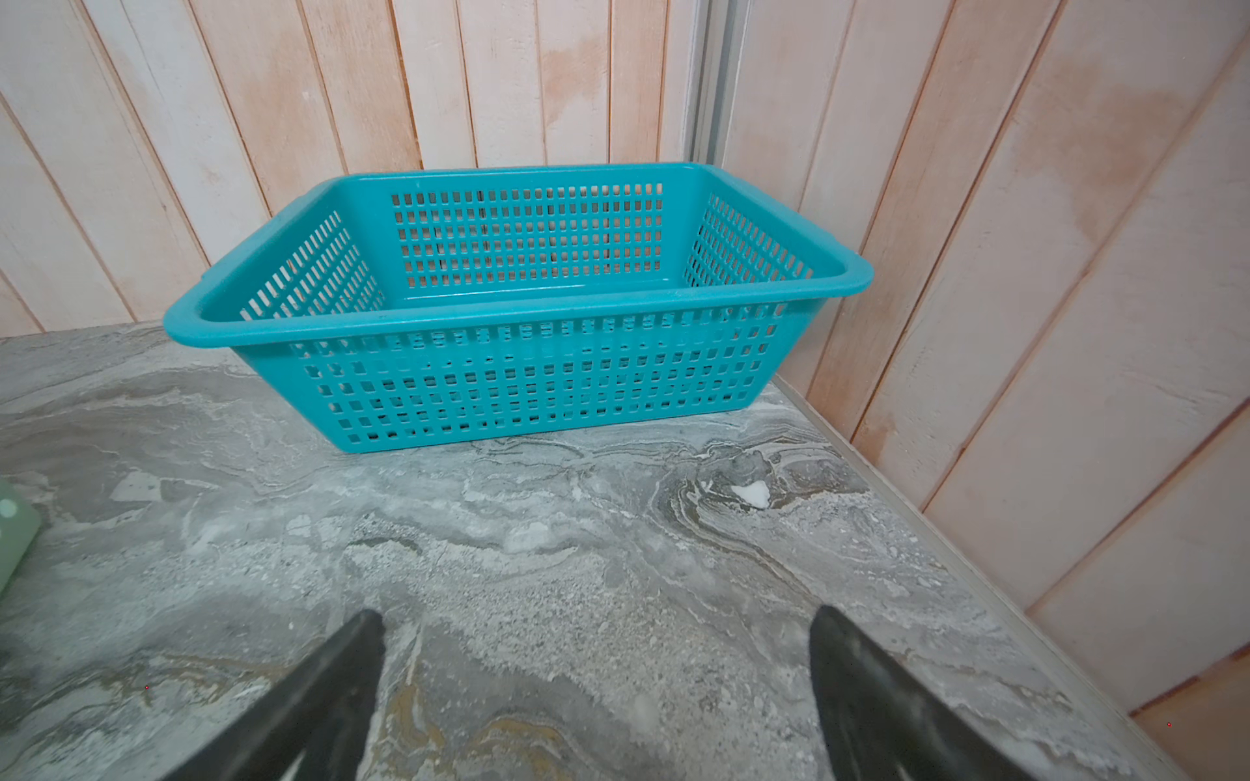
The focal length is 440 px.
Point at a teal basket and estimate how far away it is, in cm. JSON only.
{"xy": [674, 253], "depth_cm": 44.4}
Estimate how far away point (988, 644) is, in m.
0.19
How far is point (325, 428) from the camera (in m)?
0.25
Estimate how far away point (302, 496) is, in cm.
25.1
